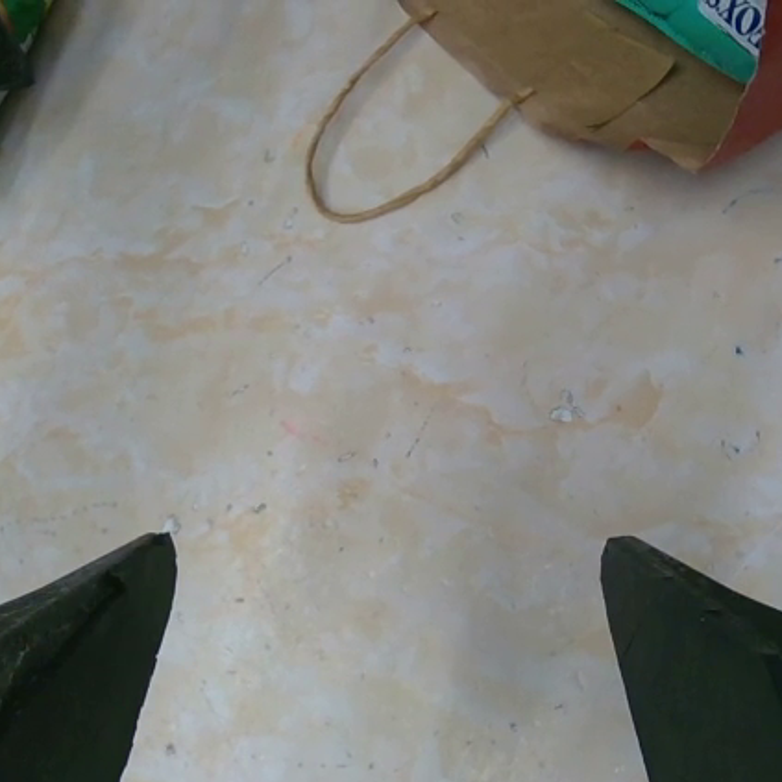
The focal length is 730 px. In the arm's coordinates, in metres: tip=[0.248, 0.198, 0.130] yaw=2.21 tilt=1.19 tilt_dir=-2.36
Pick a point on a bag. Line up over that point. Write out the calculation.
Bag: pixel (588, 73)
Where the gripper would land: (507, 599)
Gap right in the picture ≈ 0.044 m
Gap up in the picture ≈ 0.198 m
Picture right, in the arm's axes = (cos(yaw), sin(yaw)) = (cos(2.21), sin(2.21)) = (-0.597, 0.803)
Picture up, in the arm's axes = (-sin(yaw), cos(yaw)) = (-0.803, -0.597)
Move = gap right * picture right + gap up * picture up = 0.044 * (-0.597, 0.803) + 0.198 * (-0.803, -0.597) = (-0.185, -0.083) m
Target = tip + move = (0.248, 0.198) + (-0.185, -0.083) = (0.063, 0.115) m
Length of the move = sqrt((-0.185)^2 + (-0.083)^2) = 0.203 m
Lined up before the move (within 0.02 m)? 0.203 >= 0.02, so no
